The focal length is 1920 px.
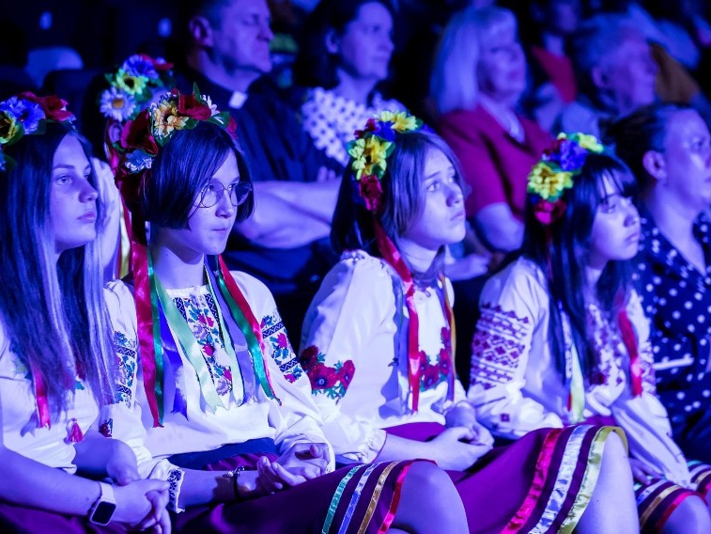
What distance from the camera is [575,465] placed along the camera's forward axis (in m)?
3.98

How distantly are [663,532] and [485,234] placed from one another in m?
2.17

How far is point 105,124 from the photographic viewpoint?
5.04 metres

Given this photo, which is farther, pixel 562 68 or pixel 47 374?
pixel 562 68

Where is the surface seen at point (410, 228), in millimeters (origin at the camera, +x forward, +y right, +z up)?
(4625, 134, 92)

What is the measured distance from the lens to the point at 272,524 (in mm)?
3281

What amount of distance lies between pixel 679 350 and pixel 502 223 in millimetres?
1037

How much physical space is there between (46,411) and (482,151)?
3.74 meters

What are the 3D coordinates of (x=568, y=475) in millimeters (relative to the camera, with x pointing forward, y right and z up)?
(3970, 442, -431)

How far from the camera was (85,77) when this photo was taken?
538 centimetres

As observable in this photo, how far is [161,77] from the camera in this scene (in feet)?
17.4

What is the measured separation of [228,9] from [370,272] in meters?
1.95

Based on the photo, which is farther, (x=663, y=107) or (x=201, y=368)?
(x=663, y=107)

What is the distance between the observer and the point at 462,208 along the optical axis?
4.66 metres

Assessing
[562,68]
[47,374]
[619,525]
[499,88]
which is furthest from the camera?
[562,68]

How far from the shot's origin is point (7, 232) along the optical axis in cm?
328

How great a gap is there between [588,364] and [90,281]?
1.87 meters

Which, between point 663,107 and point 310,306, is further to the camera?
point 663,107

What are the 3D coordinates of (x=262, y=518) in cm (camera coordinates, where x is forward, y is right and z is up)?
(331, -16, -43)

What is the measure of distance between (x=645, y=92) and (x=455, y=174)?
379 cm

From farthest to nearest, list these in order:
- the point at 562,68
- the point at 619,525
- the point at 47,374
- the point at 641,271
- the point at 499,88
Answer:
the point at 562,68, the point at 499,88, the point at 641,271, the point at 619,525, the point at 47,374

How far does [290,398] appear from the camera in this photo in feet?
13.0

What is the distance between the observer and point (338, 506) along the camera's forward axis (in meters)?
3.27
